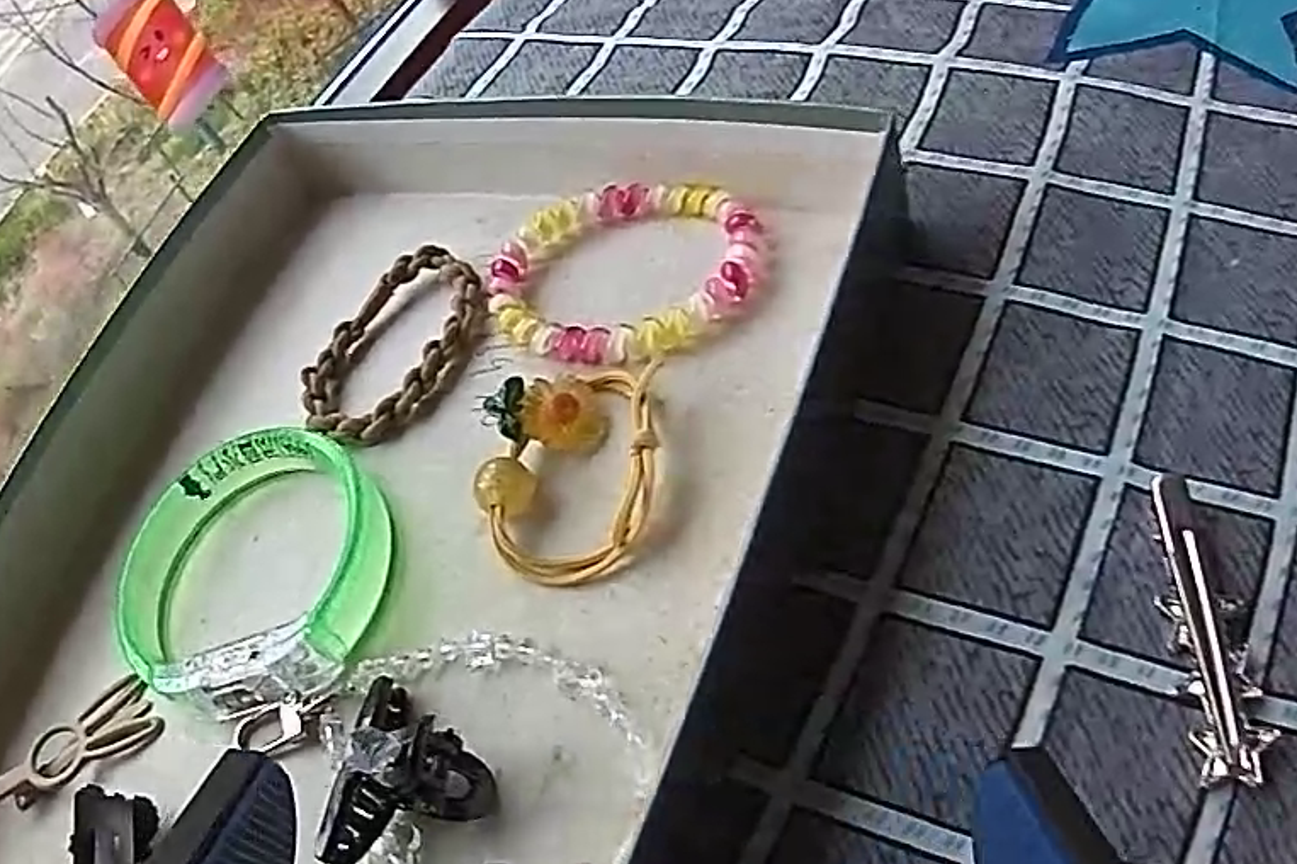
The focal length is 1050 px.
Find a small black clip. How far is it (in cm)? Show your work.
Location: (407, 762)
Edge pixels: (342, 767), (485, 817)
Span in pixels = sqrt((485 - 342)**2 + (817 - 767)**2) = 151 px
Actual span ~ 3.0 cm
Depth = focal length * actual span / span in pixels = 1050 * 3.0 / 151 = 20.9 cm
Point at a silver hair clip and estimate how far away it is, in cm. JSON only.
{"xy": [1229, 747], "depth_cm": 16.2}
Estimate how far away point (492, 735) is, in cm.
21.1
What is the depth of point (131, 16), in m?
0.87
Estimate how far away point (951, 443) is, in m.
0.22
